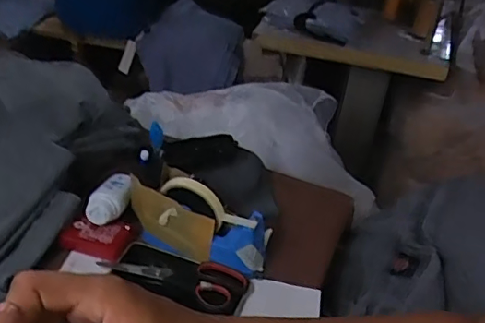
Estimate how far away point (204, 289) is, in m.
0.64
